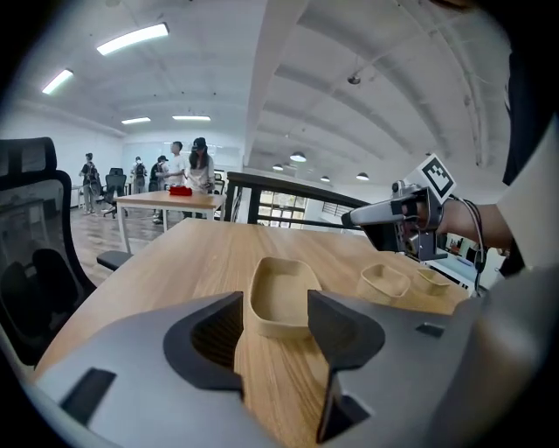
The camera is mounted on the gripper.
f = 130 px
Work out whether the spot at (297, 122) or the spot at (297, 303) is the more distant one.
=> the spot at (297, 122)
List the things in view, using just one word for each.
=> containers, table, gripper, chair, people, lights, marker, railing
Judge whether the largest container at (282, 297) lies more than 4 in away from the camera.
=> yes
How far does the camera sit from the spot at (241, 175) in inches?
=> 27.6 in
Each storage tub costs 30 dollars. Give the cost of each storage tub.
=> 30 dollars
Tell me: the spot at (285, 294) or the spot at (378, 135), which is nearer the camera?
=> the spot at (285, 294)
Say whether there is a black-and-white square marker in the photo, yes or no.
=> yes
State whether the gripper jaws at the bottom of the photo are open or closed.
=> open
